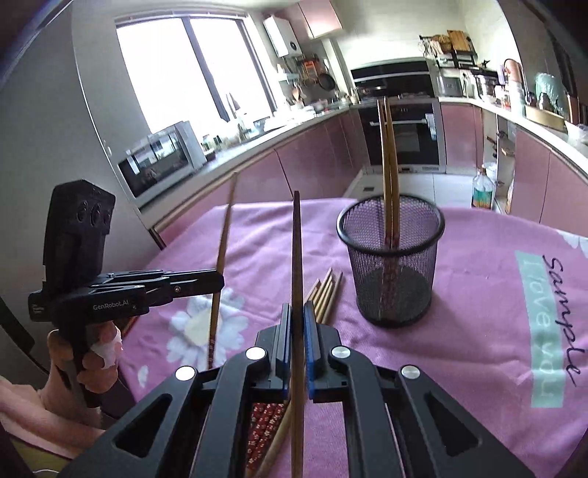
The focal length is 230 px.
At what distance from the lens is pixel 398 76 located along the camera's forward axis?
1617 millimetres

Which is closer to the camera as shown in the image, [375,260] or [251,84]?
[375,260]

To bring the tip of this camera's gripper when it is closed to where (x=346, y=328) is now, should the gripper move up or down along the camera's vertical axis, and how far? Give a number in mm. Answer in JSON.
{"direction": "down", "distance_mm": 35}

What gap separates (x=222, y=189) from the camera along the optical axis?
798 mm

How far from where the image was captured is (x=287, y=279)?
0.952 ft

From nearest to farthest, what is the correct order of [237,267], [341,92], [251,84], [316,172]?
[237,267] → [316,172] → [251,84] → [341,92]

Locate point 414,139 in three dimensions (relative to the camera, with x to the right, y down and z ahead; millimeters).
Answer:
(1141, -1104, 1737)

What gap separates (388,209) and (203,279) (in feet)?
0.546

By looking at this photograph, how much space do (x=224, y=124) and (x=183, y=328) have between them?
4.923ft

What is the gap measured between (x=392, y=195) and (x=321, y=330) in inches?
5.69

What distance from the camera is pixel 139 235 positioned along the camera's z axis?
1.595 ft

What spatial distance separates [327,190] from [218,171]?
3.143 ft

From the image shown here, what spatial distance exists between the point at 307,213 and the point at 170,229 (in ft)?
1.608

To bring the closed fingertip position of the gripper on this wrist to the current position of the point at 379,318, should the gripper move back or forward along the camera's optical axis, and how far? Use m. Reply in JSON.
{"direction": "forward", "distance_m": 0.062}

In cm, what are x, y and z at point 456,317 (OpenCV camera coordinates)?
(15.4, 6.0, 16.9)

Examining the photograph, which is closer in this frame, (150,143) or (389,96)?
(150,143)

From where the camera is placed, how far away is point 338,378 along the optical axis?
7.1 cm

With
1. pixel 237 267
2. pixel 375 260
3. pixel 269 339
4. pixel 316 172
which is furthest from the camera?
pixel 316 172

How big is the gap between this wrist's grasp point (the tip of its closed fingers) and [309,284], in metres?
0.142

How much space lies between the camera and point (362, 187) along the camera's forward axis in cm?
202.5

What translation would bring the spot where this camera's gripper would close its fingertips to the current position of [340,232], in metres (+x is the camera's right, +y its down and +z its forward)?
(0.033, -0.054, 0.041)

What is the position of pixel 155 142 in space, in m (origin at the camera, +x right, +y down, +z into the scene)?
(-0.550, -0.438, 0.680)

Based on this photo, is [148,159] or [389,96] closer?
[148,159]

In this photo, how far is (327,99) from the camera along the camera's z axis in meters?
2.110

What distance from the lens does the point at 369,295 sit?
0.183 metres

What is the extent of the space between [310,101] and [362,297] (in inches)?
100.36

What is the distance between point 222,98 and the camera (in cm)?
143.5
